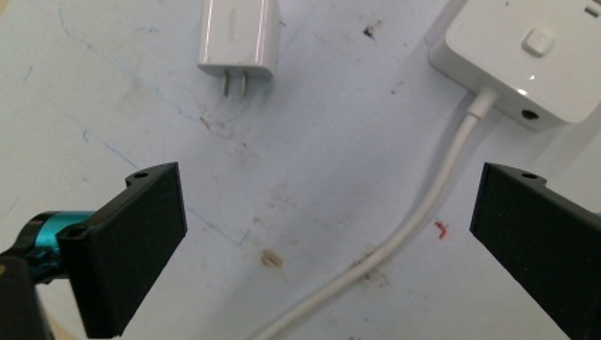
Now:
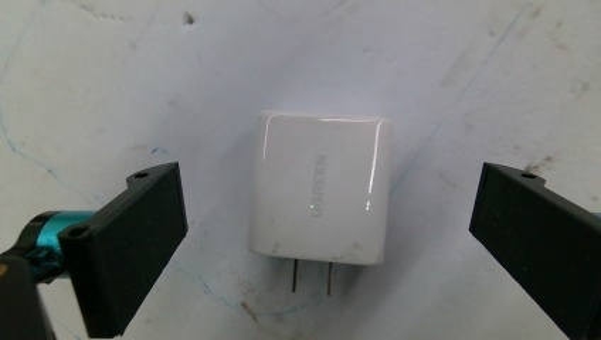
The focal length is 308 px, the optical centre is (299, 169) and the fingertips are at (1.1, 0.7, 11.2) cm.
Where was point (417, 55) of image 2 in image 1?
out of view
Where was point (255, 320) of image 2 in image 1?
[208, 128]
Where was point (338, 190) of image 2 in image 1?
[242, 28]
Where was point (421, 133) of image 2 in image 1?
[305, 11]
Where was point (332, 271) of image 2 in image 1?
[248, 81]
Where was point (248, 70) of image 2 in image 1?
out of view
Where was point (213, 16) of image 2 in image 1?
out of view
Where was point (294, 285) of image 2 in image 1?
[226, 91]
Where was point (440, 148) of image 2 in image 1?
[315, 19]
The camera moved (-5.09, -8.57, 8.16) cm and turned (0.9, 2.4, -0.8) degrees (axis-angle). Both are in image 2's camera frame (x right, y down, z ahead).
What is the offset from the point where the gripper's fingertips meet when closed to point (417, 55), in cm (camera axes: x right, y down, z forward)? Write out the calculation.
Same point in image 1: out of view, so can't triangulate
Estimated depth ≈ 12.1 cm
Right of the camera = (x − centre x) × depth / focal length = (417 − 299) × 12.1 / 308 = 4.6 cm
Down from the camera = (y − centre y) × depth / focal length = (55 − 169) × 12.1 / 308 = -4.5 cm
Offset = (right, down, depth) − fingertips = (4.6, -4.5, 12.1) − (1.1, 0.7, 11.2) = (3.5, -5.2, 0.9) cm
Is that point where the fingertips would close? no
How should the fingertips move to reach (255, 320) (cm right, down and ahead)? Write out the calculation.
Same point in image 1: (208, 128)
Lens distortion: small
With the camera's turn undone = (208, 128) rotated by (-0.9, -2.4, 0.8) degrees = (195, 131)
Parallax in y = 131 − 320 = -189 px
Pixels from centre = 131 − 169 = -38 px
Depth = (focal length × move down − pixels from centre × move ahead) / parallax = (308 × (-8.57) − (-38) × 8.16) / (-189) = (-2639.56 − (-310.08)) / (-189) = -2329.48 / (-189) = 12.3 cm
Right of the camera = (x − centre x) × depth / focal length = (255 − 299) × 12.3 / 308 = -1.8 cm
Down from the camera = (y − centre y) × depth / focal length = (320 − 169) × 12.3 / 308 = 6.0 cm
Offset = (right, down, depth) − fingertips = (-1.8, 6.0, 12.3) − (1.1, 0.7, 11.2) = (-2.9, 5.3, 1.1) cm
Is that point where the fingertips would close? no
